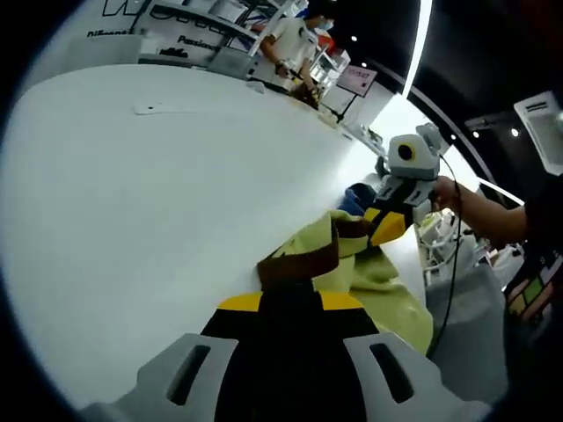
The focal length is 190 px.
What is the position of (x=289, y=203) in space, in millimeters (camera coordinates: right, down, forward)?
(5, -9, 226)

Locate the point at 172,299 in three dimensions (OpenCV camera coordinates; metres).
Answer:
(-0.066, 0.052, 0.085)

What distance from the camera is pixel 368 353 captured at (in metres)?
0.047

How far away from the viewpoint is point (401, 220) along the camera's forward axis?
6.97 inches

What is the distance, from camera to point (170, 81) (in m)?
0.359

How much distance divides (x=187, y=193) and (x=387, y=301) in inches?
9.86

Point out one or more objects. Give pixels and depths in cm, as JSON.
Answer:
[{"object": "garment", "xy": [370, 272], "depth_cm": 18.7}, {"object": "white table", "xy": [132, 220], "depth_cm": 10.1}]

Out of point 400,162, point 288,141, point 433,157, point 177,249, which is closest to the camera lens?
point 177,249

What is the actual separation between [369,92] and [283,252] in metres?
6.394

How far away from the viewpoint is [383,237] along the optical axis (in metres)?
0.178

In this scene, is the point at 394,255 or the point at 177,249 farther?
the point at 394,255

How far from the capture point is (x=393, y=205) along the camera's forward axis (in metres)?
0.209

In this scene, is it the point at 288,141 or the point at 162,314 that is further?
the point at 288,141

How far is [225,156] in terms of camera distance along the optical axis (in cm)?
22.9

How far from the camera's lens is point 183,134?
0.214 metres

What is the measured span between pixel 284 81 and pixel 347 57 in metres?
4.698

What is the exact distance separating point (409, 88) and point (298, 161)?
5079 millimetres

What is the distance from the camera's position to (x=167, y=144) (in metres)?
0.184
